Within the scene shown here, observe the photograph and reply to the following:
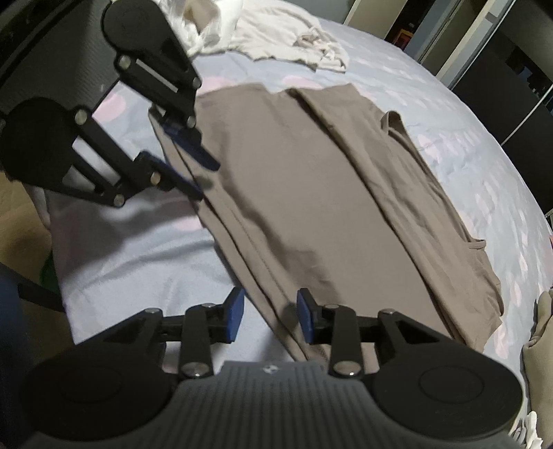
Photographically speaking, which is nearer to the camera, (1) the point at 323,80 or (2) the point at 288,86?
(2) the point at 288,86

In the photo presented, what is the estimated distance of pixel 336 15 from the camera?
151.7 centimetres

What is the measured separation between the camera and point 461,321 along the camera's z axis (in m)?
0.21

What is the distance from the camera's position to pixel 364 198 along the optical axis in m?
0.26

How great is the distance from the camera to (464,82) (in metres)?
1.55

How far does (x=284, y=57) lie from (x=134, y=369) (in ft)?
1.59

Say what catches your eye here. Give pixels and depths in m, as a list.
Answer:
- bedspread (138, 241): 0.171 m
- taupe garment (311, 193): 0.238 m

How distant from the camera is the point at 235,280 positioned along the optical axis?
183mm

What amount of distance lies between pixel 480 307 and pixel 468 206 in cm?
22.3

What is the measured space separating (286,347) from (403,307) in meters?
0.12

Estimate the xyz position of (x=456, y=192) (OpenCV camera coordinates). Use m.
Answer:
(0.332, -0.075, 0.378)

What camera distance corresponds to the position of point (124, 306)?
0.15 metres

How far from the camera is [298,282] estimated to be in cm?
18.7

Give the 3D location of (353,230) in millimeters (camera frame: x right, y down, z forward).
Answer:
(74, -3, 232)

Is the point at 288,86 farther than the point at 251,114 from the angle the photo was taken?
Yes

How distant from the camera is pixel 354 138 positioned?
0.30m

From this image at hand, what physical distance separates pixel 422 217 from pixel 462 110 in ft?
3.55

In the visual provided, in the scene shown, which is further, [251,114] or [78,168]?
[251,114]
